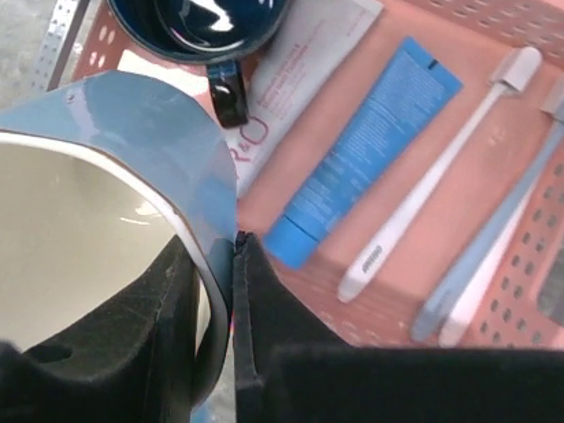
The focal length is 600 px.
Range to point x=407, y=181 (centimeters)? -> 37.0 cm
In the actual world, point x=503, y=39 is how far from point x=407, y=181 (centimeters)? -> 10.1 cm
How far is point x=503, y=39 from where the picture was taken (centimeters)? -> 35.2 cm
Need depth of point x=134, y=319 from the camera. I need it in centimeters. -> 8.7 cm
